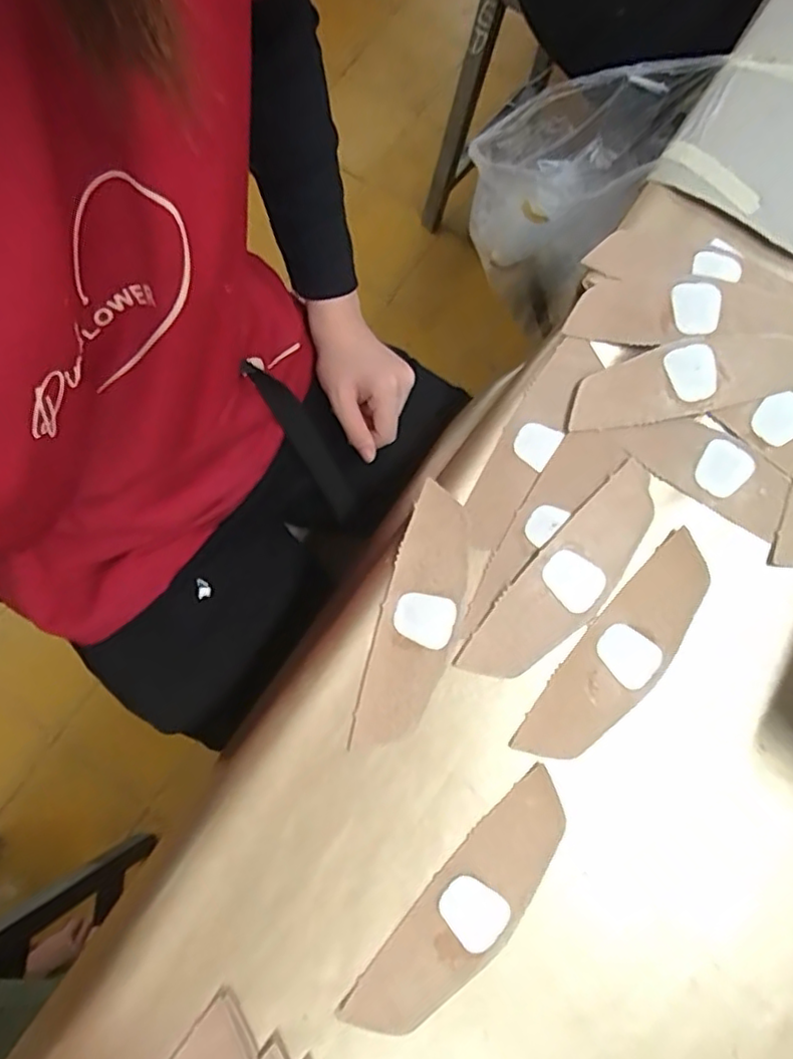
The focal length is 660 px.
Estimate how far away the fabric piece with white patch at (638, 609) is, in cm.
43.1
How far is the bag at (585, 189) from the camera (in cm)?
65.4
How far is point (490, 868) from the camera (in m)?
0.39
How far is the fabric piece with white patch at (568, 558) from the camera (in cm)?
44.2
